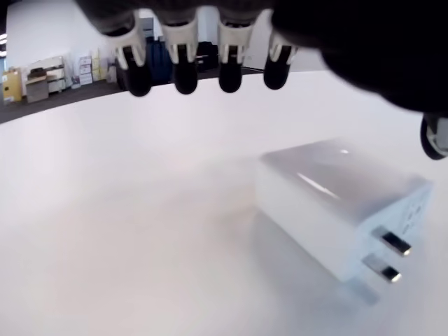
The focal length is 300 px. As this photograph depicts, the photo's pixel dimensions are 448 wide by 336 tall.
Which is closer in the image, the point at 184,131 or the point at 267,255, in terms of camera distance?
the point at 267,255

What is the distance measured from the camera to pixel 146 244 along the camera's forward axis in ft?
0.383

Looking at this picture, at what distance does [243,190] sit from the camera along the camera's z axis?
158mm

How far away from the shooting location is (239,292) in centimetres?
9.2

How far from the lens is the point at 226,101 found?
37.4 cm

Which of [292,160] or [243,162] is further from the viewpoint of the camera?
[243,162]

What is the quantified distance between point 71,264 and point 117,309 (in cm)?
3.3

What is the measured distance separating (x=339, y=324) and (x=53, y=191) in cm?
16.9

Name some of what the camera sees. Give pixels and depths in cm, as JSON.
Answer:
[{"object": "charger", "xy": [343, 203], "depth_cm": 9.0}]

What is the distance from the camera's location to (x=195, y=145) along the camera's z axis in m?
0.224

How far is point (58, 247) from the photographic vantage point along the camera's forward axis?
0.363ft

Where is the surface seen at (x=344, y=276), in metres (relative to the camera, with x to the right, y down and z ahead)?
(0.044, 0.038, 0.092)

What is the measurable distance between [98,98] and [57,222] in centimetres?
35.8

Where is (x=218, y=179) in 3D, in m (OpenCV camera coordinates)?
(-0.002, 0.007, 0.170)

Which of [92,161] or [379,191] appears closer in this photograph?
[379,191]

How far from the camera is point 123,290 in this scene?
3.63 inches

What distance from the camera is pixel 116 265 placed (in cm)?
10.4
